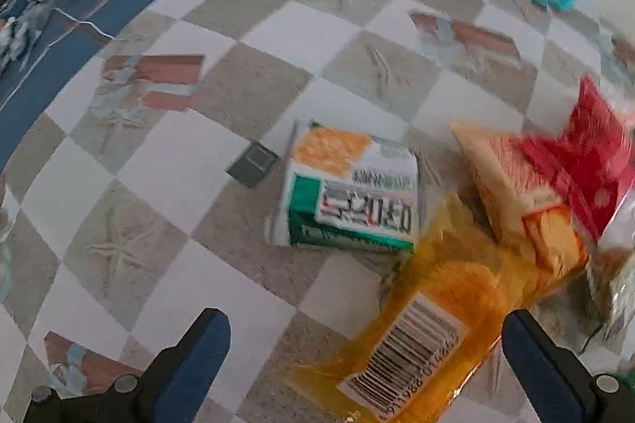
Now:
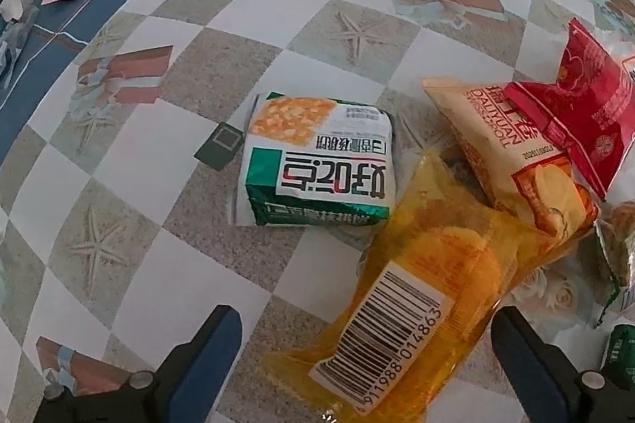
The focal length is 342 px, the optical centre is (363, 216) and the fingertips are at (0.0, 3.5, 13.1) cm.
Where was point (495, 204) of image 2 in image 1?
[502, 241]
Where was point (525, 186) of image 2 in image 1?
[531, 229]
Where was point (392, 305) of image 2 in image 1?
[417, 330]
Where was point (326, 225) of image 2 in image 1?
[352, 250]
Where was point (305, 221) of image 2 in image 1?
[334, 246]
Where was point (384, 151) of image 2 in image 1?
[413, 190]
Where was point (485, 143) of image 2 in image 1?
[501, 188]
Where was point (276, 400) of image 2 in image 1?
[294, 407]
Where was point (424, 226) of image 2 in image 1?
[446, 262]
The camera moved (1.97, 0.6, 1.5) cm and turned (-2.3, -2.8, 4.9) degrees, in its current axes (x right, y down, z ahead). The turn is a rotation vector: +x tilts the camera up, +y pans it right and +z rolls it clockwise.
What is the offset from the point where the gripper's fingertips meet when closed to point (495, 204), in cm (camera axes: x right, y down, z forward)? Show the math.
In image 1: (502, 241)
Lens distortion: small
Corrected for the turn = (502, 241) rotated by (2.3, 2.8, -4.9) degrees = (523, 215)
Parallax in x = 523 − 495 = 28 px
Pixels from centre = 523 − 363 = 160 px
Depth = (focal length × move right − pixels from centre × move ahead) ÷ parallax = (342 × 1.97 − 160 × 1.5) ÷ 28 = (673.74 − 240) ÷ 28 = 433.74 ÷ 28 = 15.5 cm
Right of the camera ≈ 6.3 cm
Down from the camera ≈ -0.6 cm
From the fingertips = (right, down, depth) − fingertips = (6.3, -0.6, 15.5) − (0.0, 3.5, 13.1) = (6.3, -4.1, 2.4) cm
Between the fingers? no
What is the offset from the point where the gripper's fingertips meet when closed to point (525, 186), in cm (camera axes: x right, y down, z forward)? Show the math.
In image 1: (531, 229)
Lens distortion: too large to triangulate
Estimated depth ≈ 13.0 cm
Right of the camera ≈ 6.7 cm
Down from the camera ≈ -1.2 cm
From the fingertips = (right, down, depth) − fingertips = (6.7, -1.2, 13.0) − (0.0, 3.5, 13.1) = (6.7, -4.7, -0.1) cm
Between the fingers? no
